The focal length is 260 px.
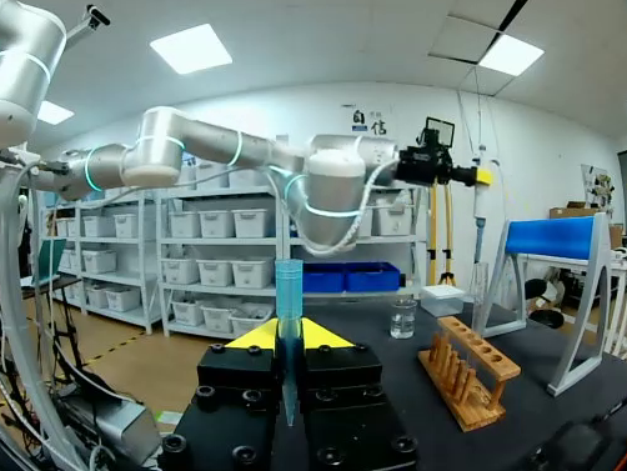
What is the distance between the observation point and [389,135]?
252.3cm

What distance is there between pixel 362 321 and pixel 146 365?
177.7cm

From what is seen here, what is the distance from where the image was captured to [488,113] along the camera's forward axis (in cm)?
246.0

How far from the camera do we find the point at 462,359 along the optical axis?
1.416ft

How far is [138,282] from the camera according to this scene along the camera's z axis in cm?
214.7

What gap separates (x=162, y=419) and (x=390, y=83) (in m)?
3.532

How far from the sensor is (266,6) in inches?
55.12

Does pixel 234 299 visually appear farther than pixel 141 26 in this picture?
Yes

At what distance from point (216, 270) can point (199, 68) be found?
1939 mm

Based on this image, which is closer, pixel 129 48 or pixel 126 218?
pixel 129 48

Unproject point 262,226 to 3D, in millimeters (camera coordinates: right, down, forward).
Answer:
(-409, -71, 2112)

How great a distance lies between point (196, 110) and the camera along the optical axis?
2659 mm

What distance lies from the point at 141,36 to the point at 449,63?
291.2 centimetres

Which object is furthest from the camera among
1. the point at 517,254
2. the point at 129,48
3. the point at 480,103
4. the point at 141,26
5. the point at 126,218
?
the point at 480,103

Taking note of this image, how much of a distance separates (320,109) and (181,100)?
68.44 inches

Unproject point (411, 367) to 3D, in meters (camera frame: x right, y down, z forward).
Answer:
(0.190, 0.251, 0.432)

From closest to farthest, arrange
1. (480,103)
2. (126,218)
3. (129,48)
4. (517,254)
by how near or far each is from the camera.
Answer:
1. (517,254)
2. (129,48)
3. (126,218)
4. (480,103)

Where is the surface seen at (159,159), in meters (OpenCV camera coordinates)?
(-0.328, -0.163, 0.478)

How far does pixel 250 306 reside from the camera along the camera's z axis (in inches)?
88.89

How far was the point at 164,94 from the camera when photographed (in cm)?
244.3

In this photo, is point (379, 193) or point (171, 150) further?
point (379, 193)

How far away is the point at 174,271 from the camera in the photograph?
2.119 metres

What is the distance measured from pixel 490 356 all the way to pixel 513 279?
2978 mm
